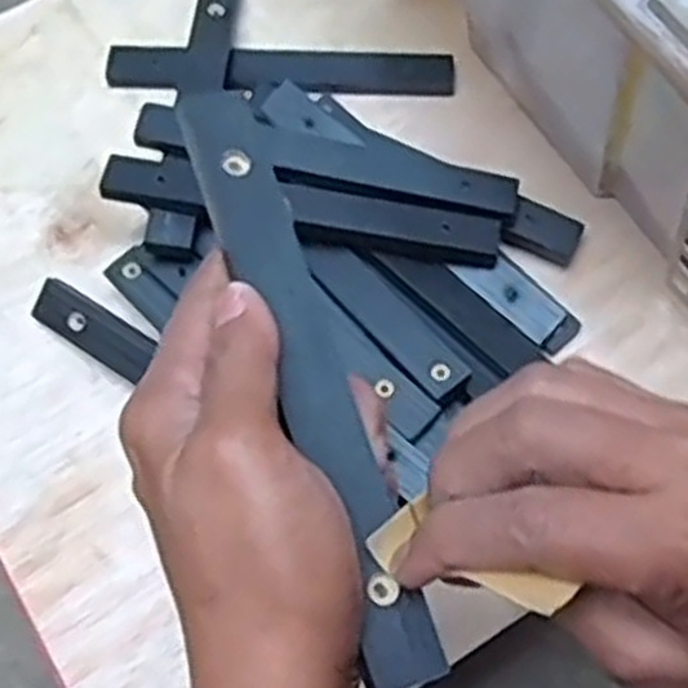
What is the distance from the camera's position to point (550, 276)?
46.0 cm

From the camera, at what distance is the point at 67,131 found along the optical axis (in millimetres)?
510

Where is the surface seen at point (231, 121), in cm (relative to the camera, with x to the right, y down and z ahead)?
(-3.2, -6.5, 29.6)

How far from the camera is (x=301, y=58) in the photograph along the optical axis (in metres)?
0.51

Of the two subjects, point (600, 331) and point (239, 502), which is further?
point (600, 331)

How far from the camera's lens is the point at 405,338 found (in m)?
0.43

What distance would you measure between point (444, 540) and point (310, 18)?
37.2cm

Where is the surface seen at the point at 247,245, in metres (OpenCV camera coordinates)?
(-0.026, -0.027, 0.280)

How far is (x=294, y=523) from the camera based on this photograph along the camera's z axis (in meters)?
0.22

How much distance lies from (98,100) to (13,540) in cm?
22.3

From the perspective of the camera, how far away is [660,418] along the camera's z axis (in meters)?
0.24

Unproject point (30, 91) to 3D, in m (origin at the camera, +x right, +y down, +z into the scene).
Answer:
(-0.157, -0.127, 0.521)

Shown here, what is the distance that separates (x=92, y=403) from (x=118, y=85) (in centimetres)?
16.7

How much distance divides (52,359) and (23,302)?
0.03 metres

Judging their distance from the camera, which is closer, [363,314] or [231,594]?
[231,594]

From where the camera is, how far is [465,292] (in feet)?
1.45

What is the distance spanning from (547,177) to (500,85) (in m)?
0.06

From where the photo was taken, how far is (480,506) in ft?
0.75

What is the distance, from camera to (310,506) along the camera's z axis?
22.7 cm

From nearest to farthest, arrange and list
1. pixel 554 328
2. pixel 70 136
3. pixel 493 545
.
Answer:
pixel 493 545 → pixel 554 328 → pixel 70 136

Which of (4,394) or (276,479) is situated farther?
(4,394)

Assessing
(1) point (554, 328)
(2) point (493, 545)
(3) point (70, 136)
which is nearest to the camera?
(2) point (493, 545)

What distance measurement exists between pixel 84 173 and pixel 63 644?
0.736 feet
